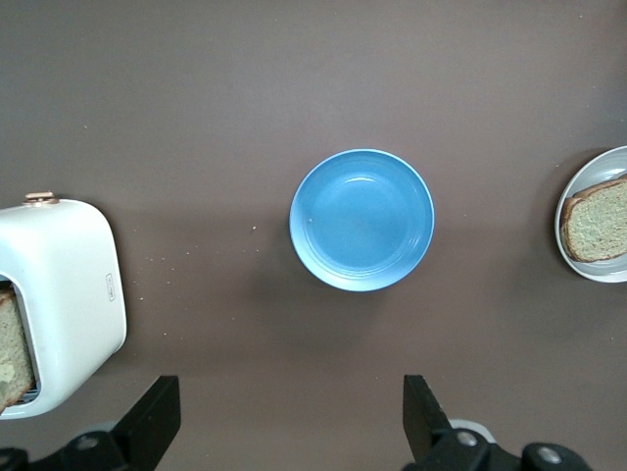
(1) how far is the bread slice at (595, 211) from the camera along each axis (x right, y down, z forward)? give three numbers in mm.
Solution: (391, -40, 528)
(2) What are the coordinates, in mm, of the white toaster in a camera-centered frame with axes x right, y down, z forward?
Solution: (-281, 9, 408)
